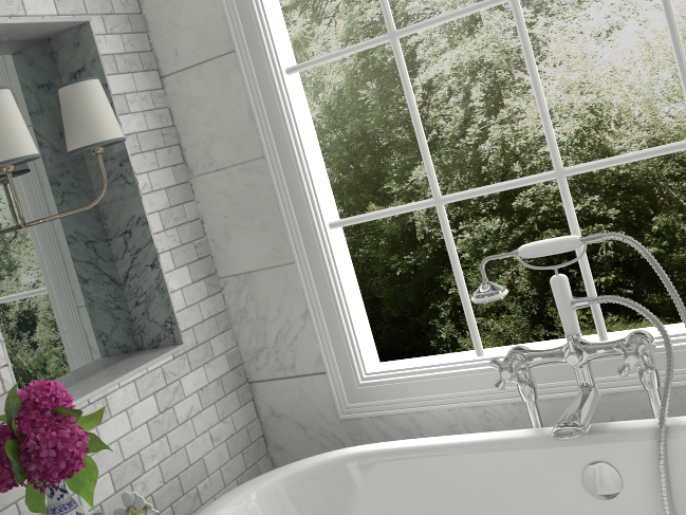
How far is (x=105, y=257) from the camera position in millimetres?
3080

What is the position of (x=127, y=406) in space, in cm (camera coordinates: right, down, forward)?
(-64, 44, 279)

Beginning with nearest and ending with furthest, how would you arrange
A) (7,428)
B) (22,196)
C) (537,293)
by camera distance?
1. (7,428)
2. (22,196)
3. (537,293)

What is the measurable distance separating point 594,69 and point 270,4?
5080 millimetres

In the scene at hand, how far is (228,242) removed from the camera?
3227 mm

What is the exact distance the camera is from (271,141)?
3.05m

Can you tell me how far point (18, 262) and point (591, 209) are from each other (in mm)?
5867

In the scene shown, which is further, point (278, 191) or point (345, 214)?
point (345, 214)

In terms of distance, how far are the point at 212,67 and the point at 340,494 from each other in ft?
4.69

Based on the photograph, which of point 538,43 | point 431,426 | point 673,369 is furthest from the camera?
point 538,43

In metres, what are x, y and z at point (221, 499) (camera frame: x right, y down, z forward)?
(-0.35, 0.70, 2.74)

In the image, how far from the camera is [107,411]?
272cm

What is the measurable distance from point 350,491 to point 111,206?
3.90 feet

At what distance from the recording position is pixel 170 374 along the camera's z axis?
2.98 meters

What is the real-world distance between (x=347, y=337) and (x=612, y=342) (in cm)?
89

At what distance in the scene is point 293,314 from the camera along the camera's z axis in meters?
3.18

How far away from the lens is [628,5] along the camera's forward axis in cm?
727

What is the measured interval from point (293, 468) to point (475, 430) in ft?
1.91

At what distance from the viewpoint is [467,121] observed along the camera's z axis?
318 inches

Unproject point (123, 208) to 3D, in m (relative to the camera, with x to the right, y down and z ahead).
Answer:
(-0.72, -0.16, 3.05)

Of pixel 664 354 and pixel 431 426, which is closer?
pixel 664 354

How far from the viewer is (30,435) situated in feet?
6.80

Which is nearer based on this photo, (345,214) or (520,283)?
(520,283)
